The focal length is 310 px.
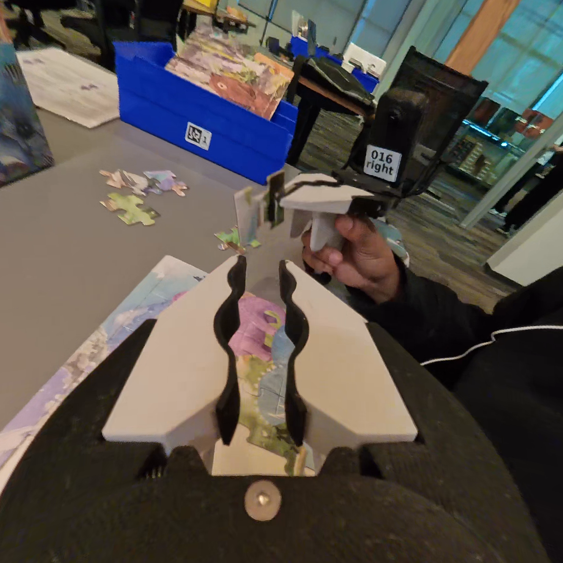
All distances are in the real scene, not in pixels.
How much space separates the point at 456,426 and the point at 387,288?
308mm

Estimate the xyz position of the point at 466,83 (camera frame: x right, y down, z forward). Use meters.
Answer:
(0.917, -0.992, 1.626)

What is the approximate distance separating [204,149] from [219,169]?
0.041 m

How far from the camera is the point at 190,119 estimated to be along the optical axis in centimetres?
49.3

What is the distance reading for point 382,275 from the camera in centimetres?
34.6

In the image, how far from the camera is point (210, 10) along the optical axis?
315.4 centimetres

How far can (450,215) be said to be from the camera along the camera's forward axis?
155.20 inches

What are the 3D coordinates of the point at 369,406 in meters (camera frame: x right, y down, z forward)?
(0.020, 0.029, 0.070)

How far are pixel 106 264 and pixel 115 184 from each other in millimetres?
147

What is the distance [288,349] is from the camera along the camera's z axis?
296mm

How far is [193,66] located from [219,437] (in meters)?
0.711

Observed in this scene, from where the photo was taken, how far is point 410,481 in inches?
2.22

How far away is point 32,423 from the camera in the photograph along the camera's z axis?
0.558 ft

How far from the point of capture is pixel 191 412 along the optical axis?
6.6 centimetres

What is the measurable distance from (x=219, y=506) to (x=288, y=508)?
0.011m

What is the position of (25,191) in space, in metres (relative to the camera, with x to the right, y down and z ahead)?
(-0.262, -0.091, 0.302)

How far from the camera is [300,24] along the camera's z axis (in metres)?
2.201

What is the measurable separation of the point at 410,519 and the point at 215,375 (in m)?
0.048
